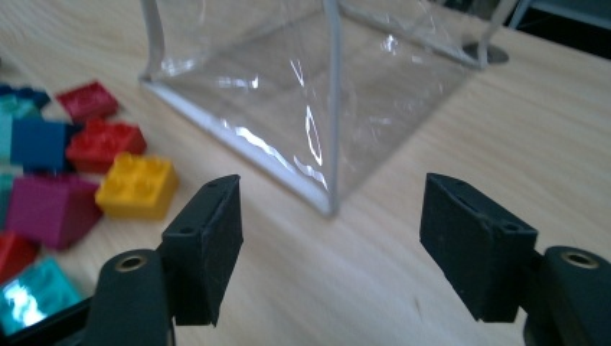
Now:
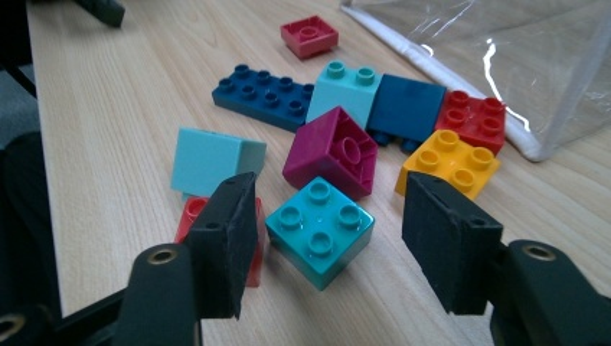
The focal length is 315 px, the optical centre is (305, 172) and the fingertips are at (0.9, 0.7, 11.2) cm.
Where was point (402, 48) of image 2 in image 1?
[205, 123]
